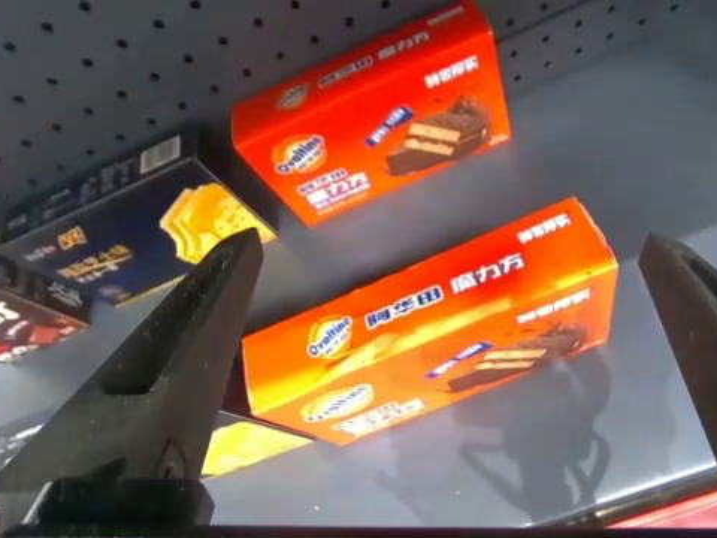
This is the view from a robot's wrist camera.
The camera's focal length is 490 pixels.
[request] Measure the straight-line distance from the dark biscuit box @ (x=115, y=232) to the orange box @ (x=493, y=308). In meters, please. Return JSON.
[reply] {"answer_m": 0.283}
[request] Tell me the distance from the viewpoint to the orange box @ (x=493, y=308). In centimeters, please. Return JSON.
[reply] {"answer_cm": 21.2}
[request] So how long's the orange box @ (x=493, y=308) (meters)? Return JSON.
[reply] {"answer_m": 0.173}
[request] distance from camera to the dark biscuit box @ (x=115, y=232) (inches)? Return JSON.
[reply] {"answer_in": 13.6}
